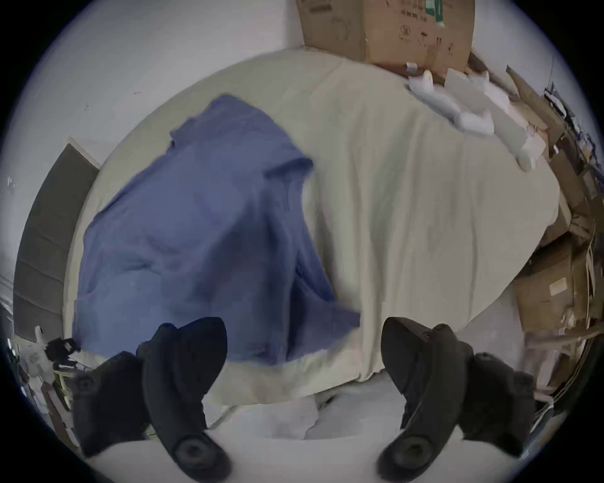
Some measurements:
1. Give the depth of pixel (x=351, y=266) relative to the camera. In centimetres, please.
~14.1 centimetres
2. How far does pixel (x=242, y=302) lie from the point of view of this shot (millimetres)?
~181 millimetres
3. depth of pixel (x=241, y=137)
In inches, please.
~11.0 inches
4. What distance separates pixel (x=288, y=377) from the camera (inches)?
~5.1 inches
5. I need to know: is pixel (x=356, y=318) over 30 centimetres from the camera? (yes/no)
No
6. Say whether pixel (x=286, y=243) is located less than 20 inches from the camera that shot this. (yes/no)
Yes
